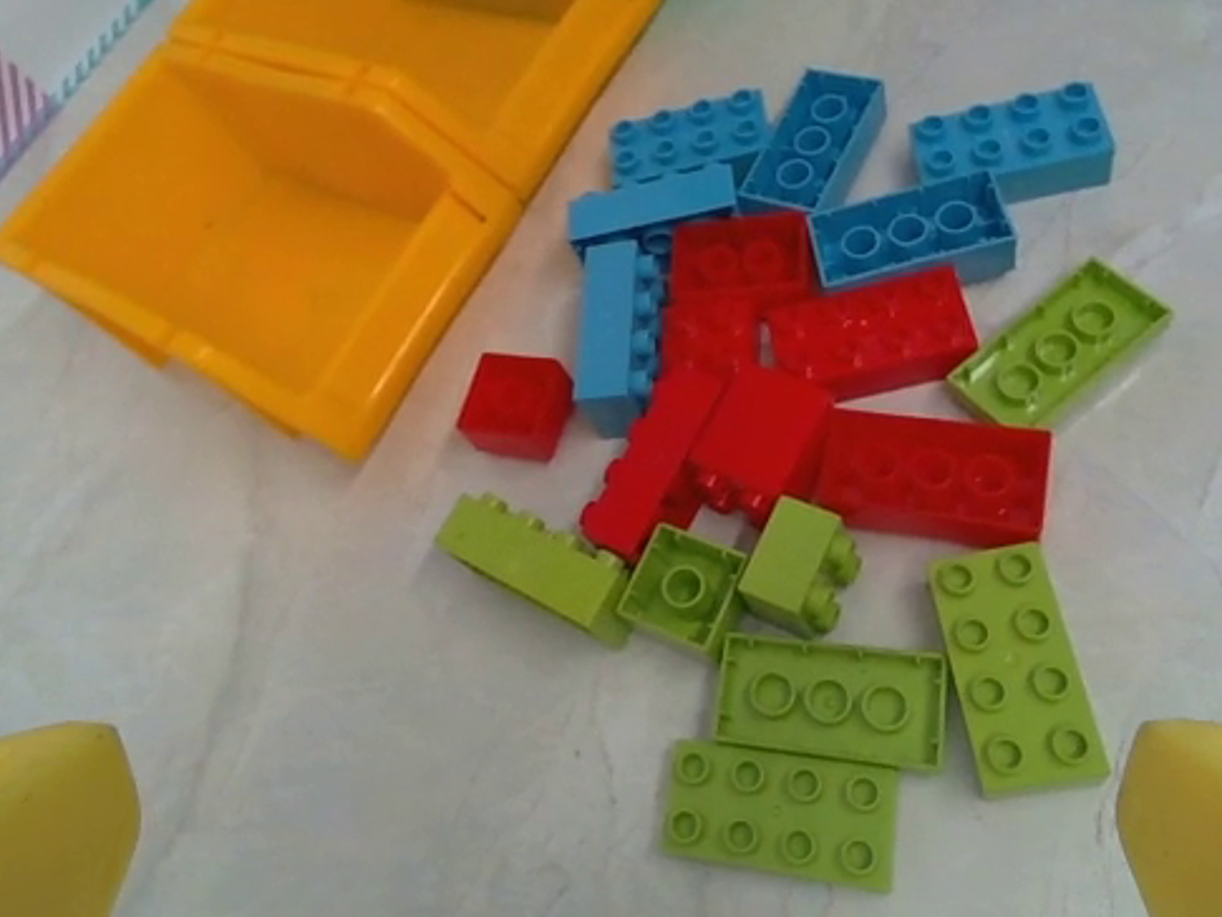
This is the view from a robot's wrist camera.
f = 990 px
If this photo were placed immediately to the left of another photo, would the lime green lego at (1021, 689) be closer to the join than to this photo's outer edge?
Answer:
yes
Suppose the image is mirrored top-to-bottom; is the red lego at (948, 479) then positioned lower in it than the blue brick at (1044, 144)?
Answer:
no
Treating the image as a 2D array with row 0 at the bottom, is the lime green lego at (1021, 689) in a higher-numbered row than the blue brick at (1044, 144)?
Answer:
no
If the robot collected items in top-down order as shown in the photo, which of the lime green lego at (1021, 689) or the red lego at (948, 479) would be collected later?
Answer:
the lime green lego
